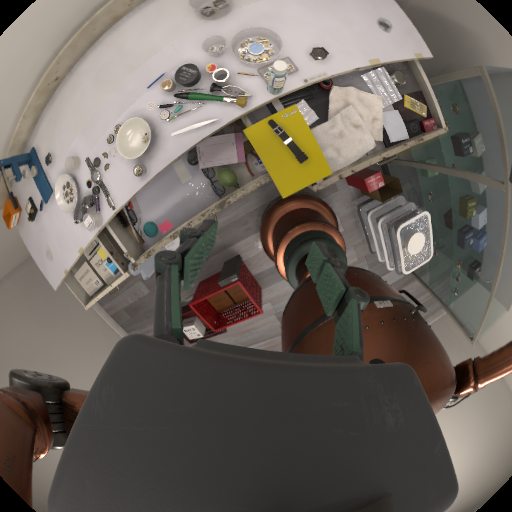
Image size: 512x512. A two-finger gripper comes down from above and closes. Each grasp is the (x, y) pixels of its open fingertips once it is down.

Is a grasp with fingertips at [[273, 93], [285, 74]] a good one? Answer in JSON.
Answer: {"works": false, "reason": "blocked"}

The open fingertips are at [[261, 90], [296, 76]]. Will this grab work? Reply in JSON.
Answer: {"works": true}

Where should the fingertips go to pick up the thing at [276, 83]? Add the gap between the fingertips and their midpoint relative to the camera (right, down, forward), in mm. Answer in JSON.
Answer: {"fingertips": [[261, 84], [294, 81]], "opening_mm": 66, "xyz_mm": [43, -336, 293]}

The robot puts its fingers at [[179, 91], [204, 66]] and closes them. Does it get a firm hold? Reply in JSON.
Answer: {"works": true}

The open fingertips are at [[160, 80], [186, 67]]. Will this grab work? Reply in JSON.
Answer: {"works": false, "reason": "finger_hits_object"}

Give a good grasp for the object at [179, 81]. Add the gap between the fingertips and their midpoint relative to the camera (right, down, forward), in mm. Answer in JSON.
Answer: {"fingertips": [[176, 87], [202, 67]], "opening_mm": 79, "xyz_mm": [-156, -421, 329]}

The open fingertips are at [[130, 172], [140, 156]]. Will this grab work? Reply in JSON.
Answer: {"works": false, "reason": "slips"}

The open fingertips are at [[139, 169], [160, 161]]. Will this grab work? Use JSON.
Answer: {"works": false, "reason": "finger_hits_object"}

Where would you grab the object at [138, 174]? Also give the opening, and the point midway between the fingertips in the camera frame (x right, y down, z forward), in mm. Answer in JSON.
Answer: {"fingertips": [[137, 178], [146, 162]], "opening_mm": 51, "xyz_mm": [-295, -220, 437]}

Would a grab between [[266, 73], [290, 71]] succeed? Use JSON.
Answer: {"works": true}

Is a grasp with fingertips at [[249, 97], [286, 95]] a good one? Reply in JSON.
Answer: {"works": false, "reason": "misses"}

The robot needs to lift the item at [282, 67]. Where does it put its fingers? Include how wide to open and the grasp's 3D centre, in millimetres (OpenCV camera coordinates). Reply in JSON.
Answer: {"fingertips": [[266, 69], [290, 74]], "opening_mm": 45, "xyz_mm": [40, -331, 259]}

